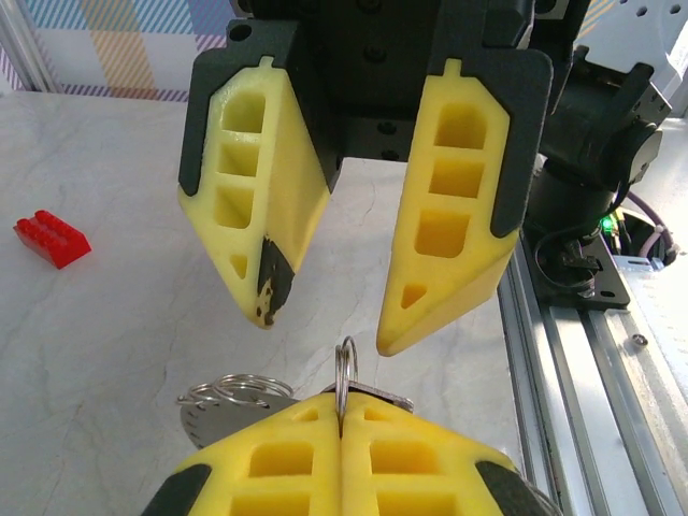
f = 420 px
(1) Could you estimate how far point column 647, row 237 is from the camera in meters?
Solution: 0.397 m
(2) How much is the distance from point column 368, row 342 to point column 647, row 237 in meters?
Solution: 0.297 m
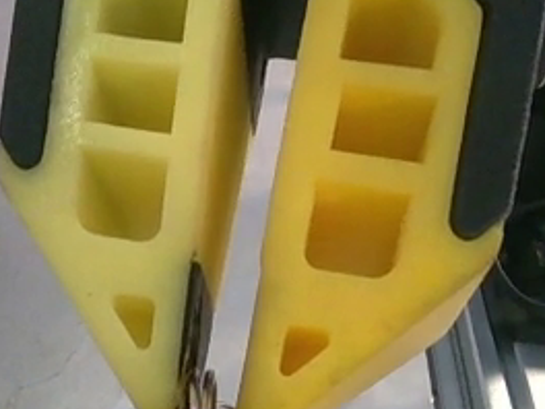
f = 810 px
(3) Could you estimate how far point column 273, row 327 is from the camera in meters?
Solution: 0.092 m
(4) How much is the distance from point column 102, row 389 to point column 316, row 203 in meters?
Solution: 0.238 m
